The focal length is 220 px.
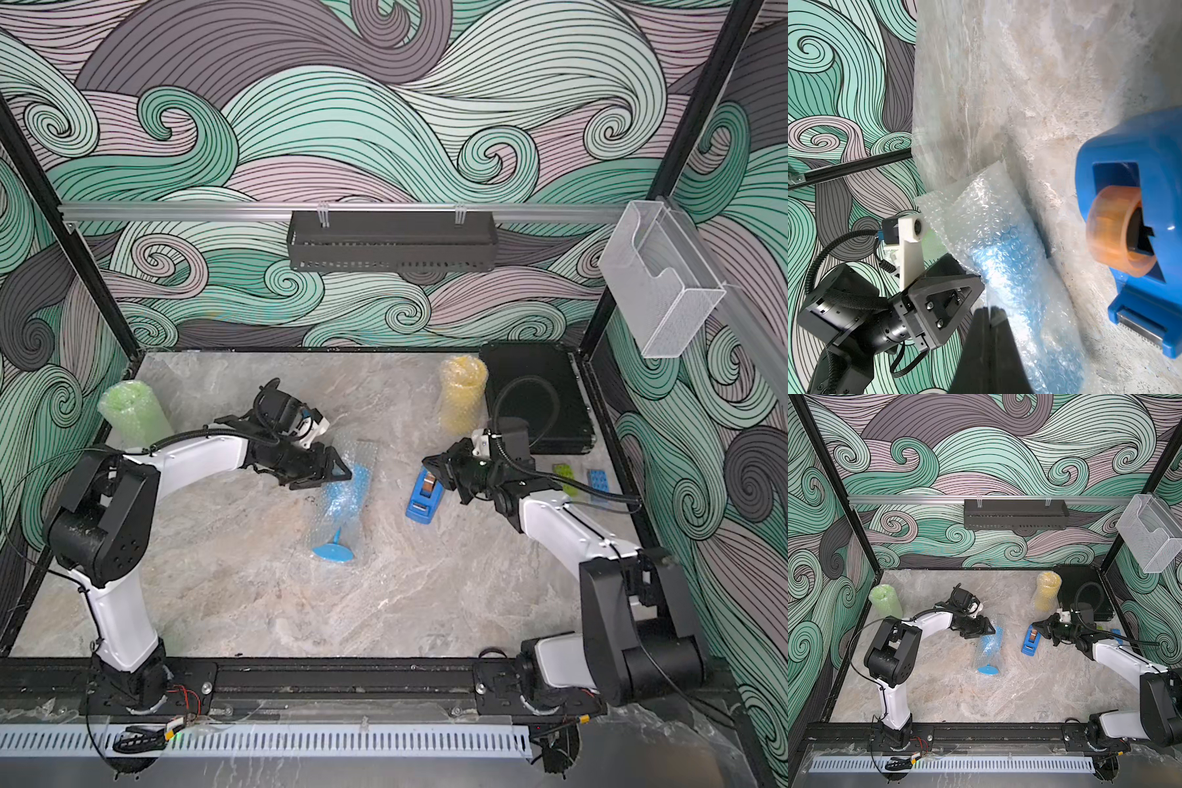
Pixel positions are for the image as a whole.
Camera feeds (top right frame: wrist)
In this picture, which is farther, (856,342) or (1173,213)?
(856,342)

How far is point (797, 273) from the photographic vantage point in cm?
64.8

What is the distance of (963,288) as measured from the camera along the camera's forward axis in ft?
0.801

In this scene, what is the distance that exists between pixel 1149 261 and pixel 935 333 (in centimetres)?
21.3

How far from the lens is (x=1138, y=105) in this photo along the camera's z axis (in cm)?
12.9

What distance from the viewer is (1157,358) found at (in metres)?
0.167

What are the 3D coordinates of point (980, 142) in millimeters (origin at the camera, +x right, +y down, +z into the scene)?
(-6, -71, 311)

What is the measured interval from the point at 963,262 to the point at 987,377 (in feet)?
0.547

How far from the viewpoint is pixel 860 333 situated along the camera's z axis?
11.26 inches

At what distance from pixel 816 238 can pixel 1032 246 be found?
0.739m

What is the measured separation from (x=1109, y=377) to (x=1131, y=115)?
0.766ft

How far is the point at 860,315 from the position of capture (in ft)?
0.882

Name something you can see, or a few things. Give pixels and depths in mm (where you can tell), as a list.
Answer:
- wrapped blue glass (1010,273)
- blue tape dispenser (1171,221): 89 mm

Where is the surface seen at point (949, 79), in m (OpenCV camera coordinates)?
(-0.053, -0.169, 0.339)

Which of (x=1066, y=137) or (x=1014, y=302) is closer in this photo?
(x=1066, y=137)

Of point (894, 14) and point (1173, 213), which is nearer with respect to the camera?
point (1173, 213)

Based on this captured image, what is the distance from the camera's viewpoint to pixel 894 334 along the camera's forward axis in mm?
278

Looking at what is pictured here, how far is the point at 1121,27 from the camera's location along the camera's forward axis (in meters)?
0.126
